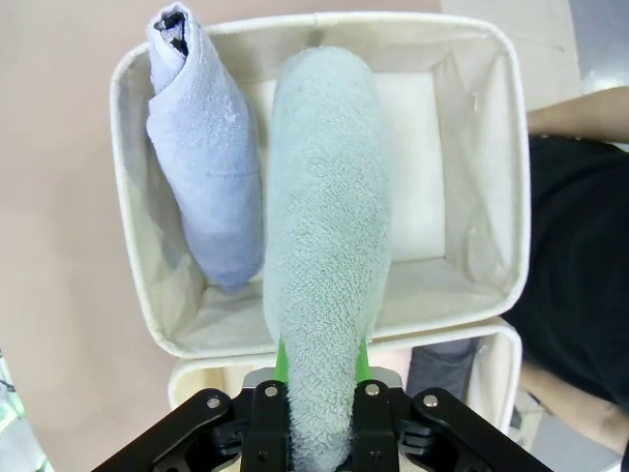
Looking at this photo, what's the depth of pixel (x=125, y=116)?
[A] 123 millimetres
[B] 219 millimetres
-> [B]
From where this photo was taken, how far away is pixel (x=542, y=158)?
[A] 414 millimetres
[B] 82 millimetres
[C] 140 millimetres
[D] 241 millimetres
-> [A]
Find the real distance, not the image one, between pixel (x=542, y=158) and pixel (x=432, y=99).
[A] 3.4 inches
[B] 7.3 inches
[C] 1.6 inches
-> [B]
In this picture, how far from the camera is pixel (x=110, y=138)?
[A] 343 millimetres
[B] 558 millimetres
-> [A]
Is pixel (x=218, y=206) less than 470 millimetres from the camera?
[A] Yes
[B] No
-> [A]
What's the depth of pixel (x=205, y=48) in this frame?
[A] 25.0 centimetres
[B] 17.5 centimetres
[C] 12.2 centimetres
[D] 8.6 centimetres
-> [B]
